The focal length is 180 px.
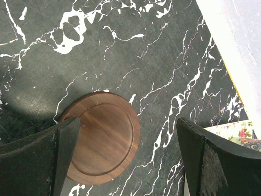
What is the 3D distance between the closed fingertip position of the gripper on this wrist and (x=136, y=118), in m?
0.043

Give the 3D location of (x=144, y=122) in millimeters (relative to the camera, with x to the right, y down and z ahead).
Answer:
(17, 29, 209)

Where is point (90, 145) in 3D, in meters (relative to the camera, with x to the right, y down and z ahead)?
(-0.036, 0.044, 0.163)

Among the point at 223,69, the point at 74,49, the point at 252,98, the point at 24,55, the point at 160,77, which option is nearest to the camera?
the point at 24,55

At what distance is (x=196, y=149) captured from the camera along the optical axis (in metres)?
0.101

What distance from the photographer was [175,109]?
0.788ft

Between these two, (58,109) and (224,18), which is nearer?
(58,109)

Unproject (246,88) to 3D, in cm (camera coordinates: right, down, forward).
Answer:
(24.2, -1.9, 36.1)

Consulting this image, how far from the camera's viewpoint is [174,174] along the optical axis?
24.7 centimetres

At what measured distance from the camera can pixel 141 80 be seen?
0.202 m

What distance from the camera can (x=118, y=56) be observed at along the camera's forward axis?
0.183 metres

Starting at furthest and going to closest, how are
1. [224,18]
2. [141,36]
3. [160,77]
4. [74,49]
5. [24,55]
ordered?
[224,18] → [160,77] → [141,36] → [74,49] → [24,55]

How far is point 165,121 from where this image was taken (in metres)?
0.230

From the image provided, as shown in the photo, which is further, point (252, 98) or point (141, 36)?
point (252, 98)

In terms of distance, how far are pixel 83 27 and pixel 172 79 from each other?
0.129 m

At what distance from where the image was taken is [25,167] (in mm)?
79

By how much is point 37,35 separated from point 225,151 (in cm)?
14.9

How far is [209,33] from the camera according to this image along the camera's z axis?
279 millimetres

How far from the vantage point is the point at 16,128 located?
0.441ft

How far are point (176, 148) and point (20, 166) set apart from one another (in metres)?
0.209

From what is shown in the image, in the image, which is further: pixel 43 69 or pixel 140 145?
pixel 140 145

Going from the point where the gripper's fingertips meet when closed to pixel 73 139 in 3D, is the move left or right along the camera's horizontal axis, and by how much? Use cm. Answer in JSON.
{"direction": "left", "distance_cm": 4.2}

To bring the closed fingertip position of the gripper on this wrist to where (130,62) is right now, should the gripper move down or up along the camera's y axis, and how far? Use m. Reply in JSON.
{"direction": "up", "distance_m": 0.058}

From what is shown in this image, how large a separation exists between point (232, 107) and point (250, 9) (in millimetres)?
174

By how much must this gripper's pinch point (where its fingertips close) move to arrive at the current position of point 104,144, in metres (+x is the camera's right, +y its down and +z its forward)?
(-0.021, 0.026, 0.021)

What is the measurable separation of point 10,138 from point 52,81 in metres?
0.052
